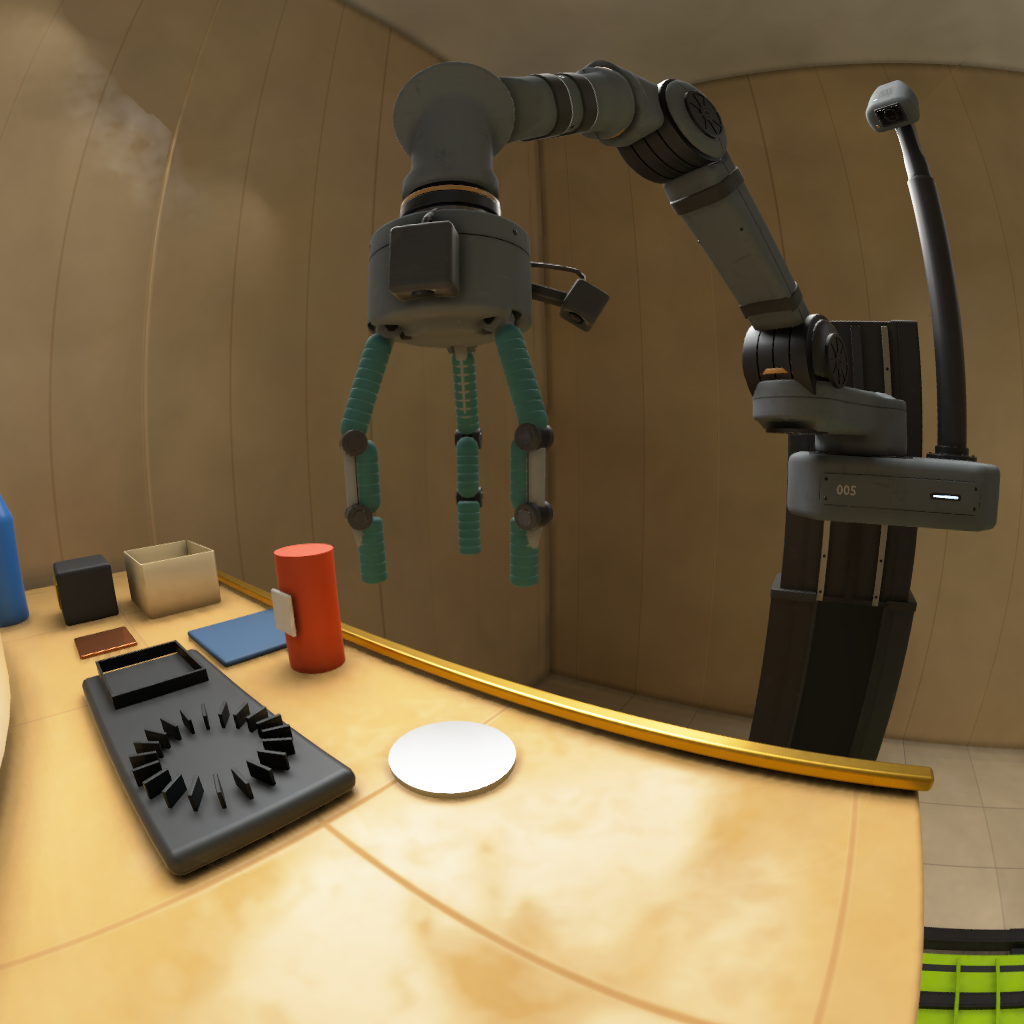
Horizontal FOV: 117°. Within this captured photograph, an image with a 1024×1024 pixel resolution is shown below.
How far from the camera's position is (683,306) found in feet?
5.768

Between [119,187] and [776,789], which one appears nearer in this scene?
[776,789]

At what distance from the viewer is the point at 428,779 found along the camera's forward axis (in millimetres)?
294

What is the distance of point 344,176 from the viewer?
1202 millimetres

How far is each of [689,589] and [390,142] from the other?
1.973 m

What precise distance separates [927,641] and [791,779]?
1.732 metres

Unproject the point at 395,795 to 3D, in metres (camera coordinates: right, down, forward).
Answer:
(-0.075, 0.182, 0.282)

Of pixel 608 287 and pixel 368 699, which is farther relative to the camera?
pixel 608 287

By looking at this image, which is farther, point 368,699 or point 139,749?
point 368,699

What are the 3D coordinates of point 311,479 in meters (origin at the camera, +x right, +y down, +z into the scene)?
(-0.530, -0.086, 1.257)

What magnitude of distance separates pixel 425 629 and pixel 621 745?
54.39 inches

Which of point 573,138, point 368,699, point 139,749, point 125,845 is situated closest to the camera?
point 125,845

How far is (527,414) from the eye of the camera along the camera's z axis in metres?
0.257

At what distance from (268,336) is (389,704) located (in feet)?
3.461

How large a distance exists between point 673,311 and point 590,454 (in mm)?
687

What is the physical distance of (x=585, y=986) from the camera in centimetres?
14.3

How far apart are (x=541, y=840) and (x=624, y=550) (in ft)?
6.119

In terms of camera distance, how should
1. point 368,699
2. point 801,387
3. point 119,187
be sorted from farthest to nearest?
1. point 119,187
2. point 801,387
3. point 368,699

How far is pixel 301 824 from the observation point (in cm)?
24.5

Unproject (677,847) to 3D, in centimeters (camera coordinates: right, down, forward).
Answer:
(9.2, 18.7, 22.6)

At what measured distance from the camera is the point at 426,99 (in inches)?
9.29

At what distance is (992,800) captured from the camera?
3.007ft

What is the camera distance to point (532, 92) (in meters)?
0.262
